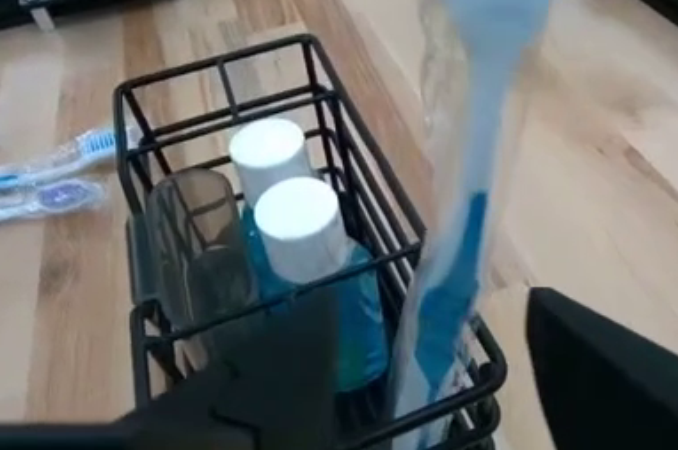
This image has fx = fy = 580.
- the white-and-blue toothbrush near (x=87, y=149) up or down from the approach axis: down
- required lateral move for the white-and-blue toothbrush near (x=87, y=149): left
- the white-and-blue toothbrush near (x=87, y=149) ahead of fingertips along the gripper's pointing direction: 22.1 cm
